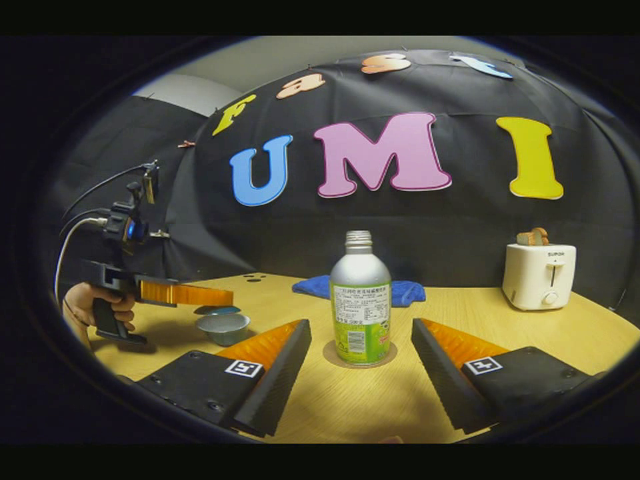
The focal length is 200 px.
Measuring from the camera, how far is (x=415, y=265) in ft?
1.722

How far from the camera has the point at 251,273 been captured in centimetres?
88.3

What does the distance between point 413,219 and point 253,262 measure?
2.221 feet

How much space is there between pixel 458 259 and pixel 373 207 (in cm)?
29.5

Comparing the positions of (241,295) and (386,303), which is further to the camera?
(241,295)

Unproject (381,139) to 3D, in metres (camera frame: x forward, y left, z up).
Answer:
(0.482, -0.154, 0.331)

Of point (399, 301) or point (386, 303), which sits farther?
point (399, 301)

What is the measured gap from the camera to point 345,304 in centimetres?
19.3

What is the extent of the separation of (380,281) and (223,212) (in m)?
0.771

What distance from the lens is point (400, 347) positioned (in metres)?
0.225

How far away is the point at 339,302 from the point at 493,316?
0.320 meters

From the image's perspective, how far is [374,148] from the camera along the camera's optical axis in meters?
0.498

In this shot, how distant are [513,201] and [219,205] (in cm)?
102.9

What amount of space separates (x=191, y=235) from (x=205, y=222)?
10.1 cm

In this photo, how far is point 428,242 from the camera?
1.618ft

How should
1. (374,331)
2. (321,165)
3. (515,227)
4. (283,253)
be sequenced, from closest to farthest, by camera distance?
(374,331) < (515,227) < (321,165) < (283,253)

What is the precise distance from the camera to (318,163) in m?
0.589

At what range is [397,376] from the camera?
0.160 m

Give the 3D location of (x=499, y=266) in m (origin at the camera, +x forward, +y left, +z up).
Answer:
(0.391, -0.496, -0.073)

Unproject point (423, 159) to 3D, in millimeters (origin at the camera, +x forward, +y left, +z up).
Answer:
(444, -259, 252)

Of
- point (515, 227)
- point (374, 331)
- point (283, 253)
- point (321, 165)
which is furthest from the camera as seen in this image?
point (283, 253)

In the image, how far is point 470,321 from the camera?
25.6 cm
